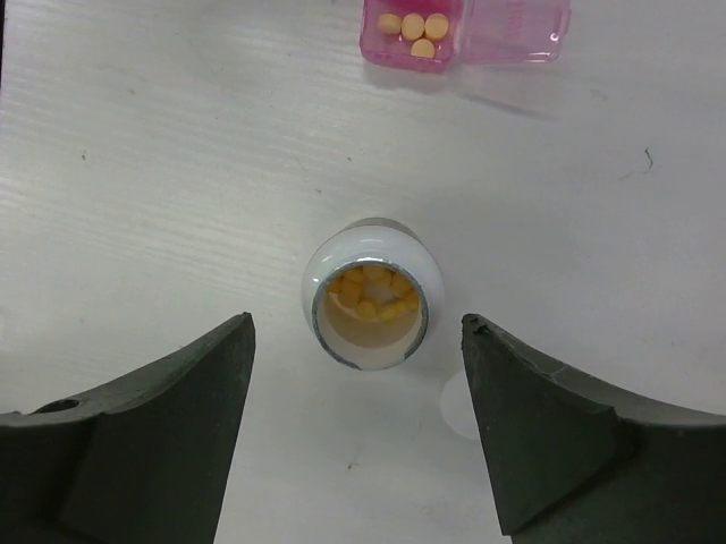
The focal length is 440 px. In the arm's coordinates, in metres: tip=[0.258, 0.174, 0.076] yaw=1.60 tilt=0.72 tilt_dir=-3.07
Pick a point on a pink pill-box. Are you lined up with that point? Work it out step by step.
Pink pill-box: pixel (490, 31)
Going straight down, the gripper lands at: (357, 323)
Offset right in the picture ≈ 0.049 m
Offset up in the picture ≈ 0.106 m
Picture right, in the arm's axes = (cos(yaw), sin(yaw)) = (cos(1.60), sin(1.60)) = (-0.029, 1.000)
Picture up, in the arm's axes = (-sin(yaw), cos(yaw)) = (-1.000, -0.029)
Move = offset right * picture right + offset up * picture up = 0.049 * (-0.029, 1.000) + 0.106 * (-1.000, -0.029) = (-0.107, 0.046) m
Target = tip + move = (0.258, 0.174) + (-0.107, 0.046) = (0.151, 0.220) m
Distance to move = sqrt((-0.107)^2 + 0.046^2) = 0.116 m
Lined up (within 0.02 m)? 0.116 >= 0.02, so no
